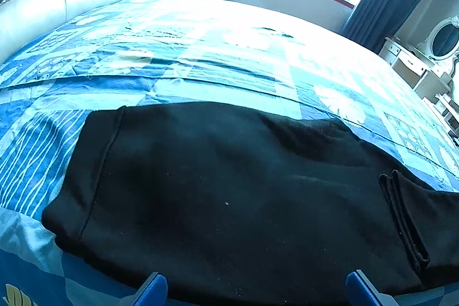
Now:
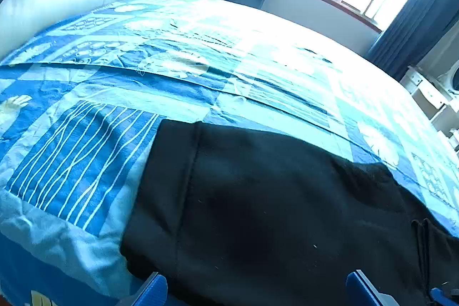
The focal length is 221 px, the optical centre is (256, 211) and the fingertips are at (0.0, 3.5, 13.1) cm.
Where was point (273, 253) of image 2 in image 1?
[177, 216]
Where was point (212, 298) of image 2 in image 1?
[112, 261]
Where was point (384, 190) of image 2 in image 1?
[338, 145]
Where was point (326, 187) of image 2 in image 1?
[252, 145]
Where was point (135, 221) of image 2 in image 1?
[58, 200]
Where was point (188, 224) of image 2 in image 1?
[103, 198]
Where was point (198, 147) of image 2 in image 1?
[119, 128]
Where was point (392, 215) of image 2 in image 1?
[350, 170]
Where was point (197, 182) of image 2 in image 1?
[111, 158]
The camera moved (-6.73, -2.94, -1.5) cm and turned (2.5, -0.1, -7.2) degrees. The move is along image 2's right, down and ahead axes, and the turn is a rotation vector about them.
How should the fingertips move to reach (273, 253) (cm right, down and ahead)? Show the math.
Same point in image 1: (177, 216)
Lens distortion: small
With the camera's turn undone = (177, 216) rotated by (-2.5, 0.1, 7.2) degrees = (177, 216)
Parallax in x = 177 − 273 = -96 px
Pixels from centre = 177 − 256 = -79 px
Depth = (focal length × move right − pixels from centre × move ahead) / parallax = (221 × (-6.73) − (-79) × (-1.5)) / (-96) = (-1487.33 − 118.5) / (-96) = -1605.83 / (-96) = 16.7 cm
Right of the camera = (x − centre x) × depth / focal length = (273 − 256) × 16.7 / 221 = 1.3 cm
Down from the camera = (y − centre y) × depth / focal length = (253 − 211) × 16.7 / 221 = 3.2 cm
Offset = (right, down, depth) − fingertips = (1.3, 3.2, 16.7) − (0.0, 3.5, 13.1) = (1.3, -0.3, 3.6) cm
Is that point where the fingertips would close? no
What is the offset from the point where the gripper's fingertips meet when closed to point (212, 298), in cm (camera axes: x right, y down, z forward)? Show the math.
Same point in image 1: (112, 261)
Lens distortion: too large to triangulate
Depth by eye ≈ 13.3 cm
Right of the camera ≈ -2.8 cm
Down from the camera ≈ 5.6 cm
Offset = (right, down, depth) − fingertips = (-2.8, 5.6, 13.3) − (0.0, 3.5, 13.1) = (-2.8, 2.1, 0.2) cm
Is that point where the fingertips would close? no
